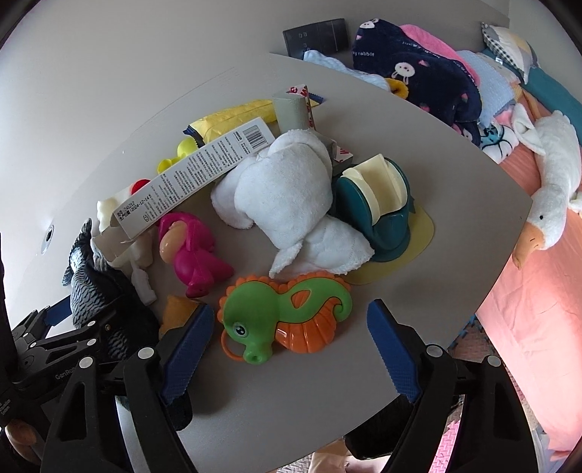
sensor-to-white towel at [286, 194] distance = 11 cm
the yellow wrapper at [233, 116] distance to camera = 19 cm
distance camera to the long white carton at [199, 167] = 16 cm
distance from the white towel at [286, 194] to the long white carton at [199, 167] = 9 cm
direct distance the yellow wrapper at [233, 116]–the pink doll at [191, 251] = 13 cm
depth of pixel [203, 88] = 33 cm
